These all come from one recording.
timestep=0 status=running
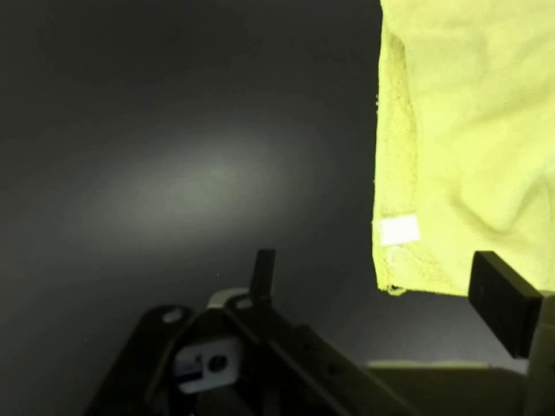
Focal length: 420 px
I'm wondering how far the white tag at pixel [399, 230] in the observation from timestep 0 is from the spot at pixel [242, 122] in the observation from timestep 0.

15.0 centimeters

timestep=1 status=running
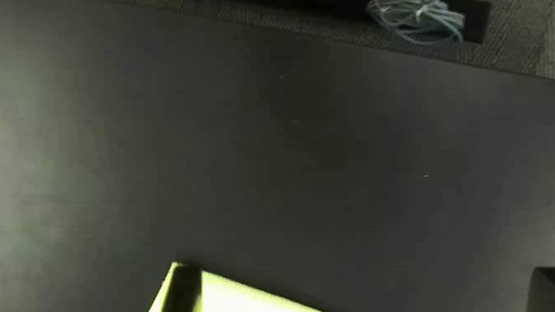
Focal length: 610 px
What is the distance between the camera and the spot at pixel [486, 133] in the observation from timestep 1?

47.9 centimeters

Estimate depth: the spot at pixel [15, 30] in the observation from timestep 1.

52.3 centimeters

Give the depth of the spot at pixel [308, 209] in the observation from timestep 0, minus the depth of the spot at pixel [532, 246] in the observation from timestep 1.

-14.3 centimeters

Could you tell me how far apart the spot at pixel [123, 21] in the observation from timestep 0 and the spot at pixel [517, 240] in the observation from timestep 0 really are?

35.2 centimeters

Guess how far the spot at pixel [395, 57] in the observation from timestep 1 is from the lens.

48.5 centimeters

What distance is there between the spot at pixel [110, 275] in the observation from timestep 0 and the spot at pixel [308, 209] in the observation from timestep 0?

19.1 centimeters

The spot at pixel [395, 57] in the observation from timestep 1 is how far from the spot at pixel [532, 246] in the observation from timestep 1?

18.2 centimeters

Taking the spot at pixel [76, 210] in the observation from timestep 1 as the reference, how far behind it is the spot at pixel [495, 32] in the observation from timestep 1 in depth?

67.2 centimeters

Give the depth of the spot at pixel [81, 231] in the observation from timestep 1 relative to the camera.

52.1 centimeters

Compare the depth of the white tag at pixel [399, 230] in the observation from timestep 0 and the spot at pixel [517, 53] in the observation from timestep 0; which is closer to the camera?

the spot at pixel [517, 53] in the observation from timestep 0

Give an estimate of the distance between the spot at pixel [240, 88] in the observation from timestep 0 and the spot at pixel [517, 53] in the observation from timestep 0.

19.6 centimeters

